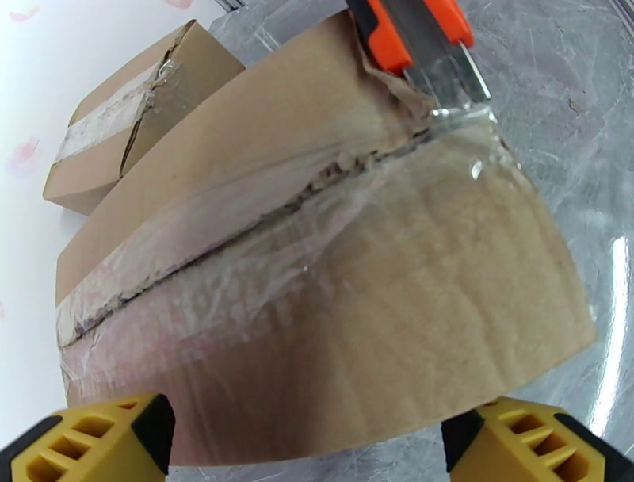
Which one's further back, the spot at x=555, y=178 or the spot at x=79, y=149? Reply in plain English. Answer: The spot at x=79, y=149, it's more distant.
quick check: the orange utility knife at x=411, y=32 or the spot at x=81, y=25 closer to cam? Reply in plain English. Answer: The orange utility knife at x=411, y=32 is the nearer one.
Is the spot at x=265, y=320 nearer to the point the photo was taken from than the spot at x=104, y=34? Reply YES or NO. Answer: YES
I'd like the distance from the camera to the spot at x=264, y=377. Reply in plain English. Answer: It's 8.2 centimetres away.
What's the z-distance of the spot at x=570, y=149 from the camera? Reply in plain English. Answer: Somewhere near 18.7 centimetres.
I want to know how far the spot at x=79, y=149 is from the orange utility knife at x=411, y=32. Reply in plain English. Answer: approx 28.1 centimetres
